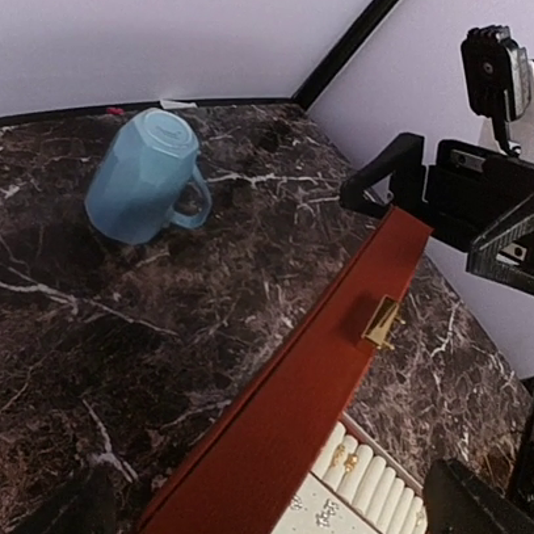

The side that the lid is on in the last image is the left.
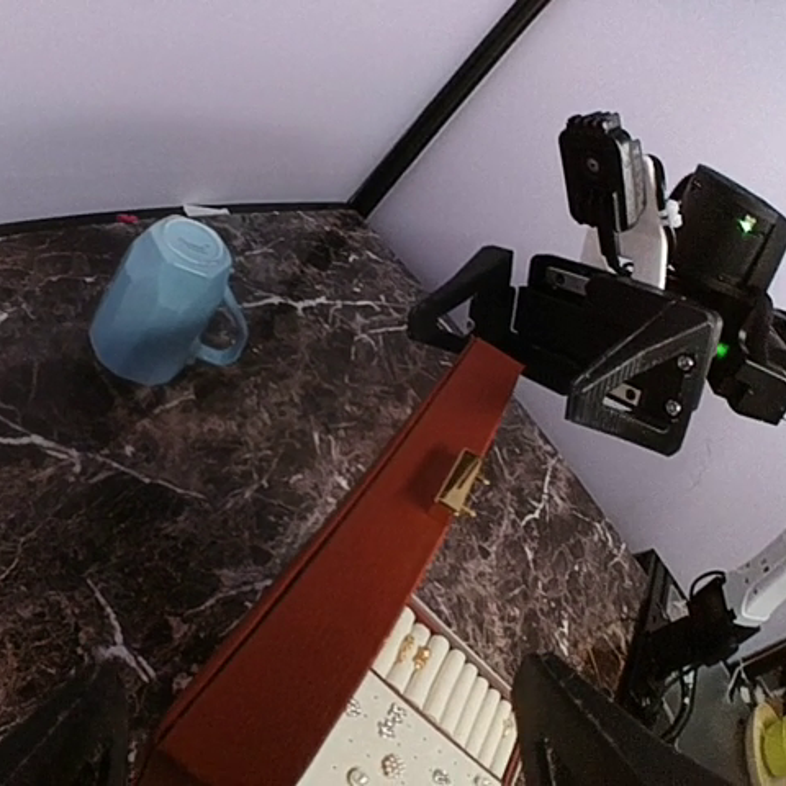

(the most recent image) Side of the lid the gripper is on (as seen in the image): right
